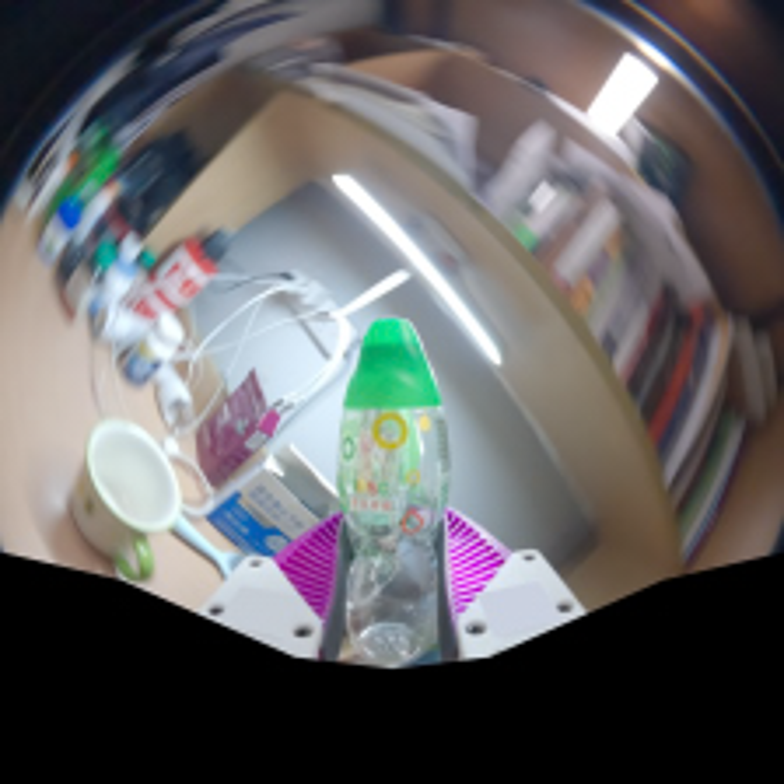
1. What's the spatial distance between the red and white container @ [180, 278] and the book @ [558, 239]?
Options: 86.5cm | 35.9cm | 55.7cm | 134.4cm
55.7cm
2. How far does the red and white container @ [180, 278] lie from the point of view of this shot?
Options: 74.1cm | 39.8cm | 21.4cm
39.8cm
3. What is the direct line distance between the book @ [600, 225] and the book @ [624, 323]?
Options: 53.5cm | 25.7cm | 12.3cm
12.3cm
